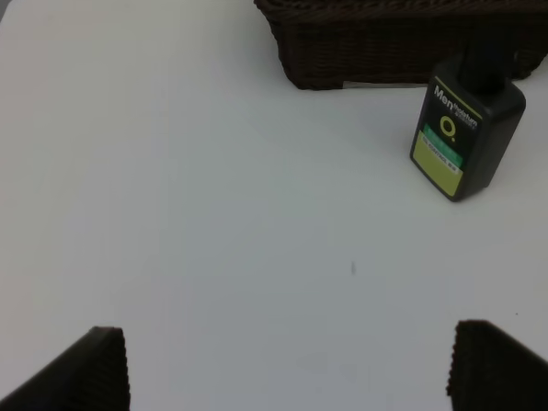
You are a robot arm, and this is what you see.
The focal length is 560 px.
distance from camera to pixel 136,28 (centimeters) = 58
which nearer pixel 441,176 vs pixel 31,75 = pixel 441,176
est. distance pixel 195,259 to pixel 136,28 (centimeters) = 30
line length pixel 307,315 to pixel 441,176 (centimeters) = 15
estimated depth of pixel 307,315 (centimeters) = 38
distance between pixel 352,177 and pixel 31,75 (centimeters) = 32
farther from viewpoint pixel 352,177 vs pixel 444,283 = pixel 352,177
